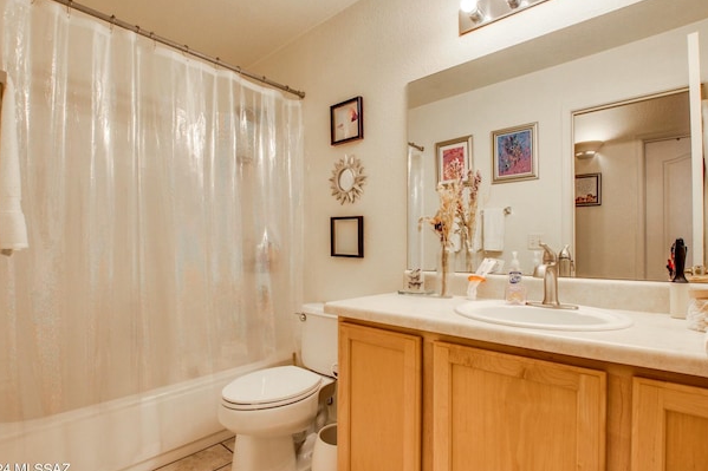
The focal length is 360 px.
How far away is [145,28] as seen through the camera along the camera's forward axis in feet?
7.24

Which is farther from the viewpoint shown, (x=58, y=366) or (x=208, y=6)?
(x=208, y=6)

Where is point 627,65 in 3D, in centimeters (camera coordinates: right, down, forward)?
(94, -58, 126)

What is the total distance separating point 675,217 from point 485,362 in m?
0.81

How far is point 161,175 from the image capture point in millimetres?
1680

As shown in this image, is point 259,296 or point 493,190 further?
point 259,296

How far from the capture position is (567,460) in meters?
0.85

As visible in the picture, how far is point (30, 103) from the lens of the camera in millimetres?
1306

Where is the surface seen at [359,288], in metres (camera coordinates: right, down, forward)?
(0.03, 0.30, 2.02)

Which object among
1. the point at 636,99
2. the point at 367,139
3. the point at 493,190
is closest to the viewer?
the point at 636,99

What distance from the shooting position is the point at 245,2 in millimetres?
1990

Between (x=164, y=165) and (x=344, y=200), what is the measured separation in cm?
95

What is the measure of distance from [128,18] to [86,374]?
6.53ft

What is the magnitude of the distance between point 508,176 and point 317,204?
3.82ft

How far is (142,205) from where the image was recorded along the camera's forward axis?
62.5 inches

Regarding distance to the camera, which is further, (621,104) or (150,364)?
(150,364)

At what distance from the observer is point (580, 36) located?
1339 mm

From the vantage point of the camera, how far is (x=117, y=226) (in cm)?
153

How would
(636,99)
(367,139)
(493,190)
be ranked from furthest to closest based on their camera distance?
(367,139), (493,190), (636,99)

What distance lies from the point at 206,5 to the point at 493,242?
1.99m

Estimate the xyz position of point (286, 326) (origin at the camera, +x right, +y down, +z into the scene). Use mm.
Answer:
(-414, 559, 2170)

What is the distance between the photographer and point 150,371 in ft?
5.22

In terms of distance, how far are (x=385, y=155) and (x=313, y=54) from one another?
0.92 metres
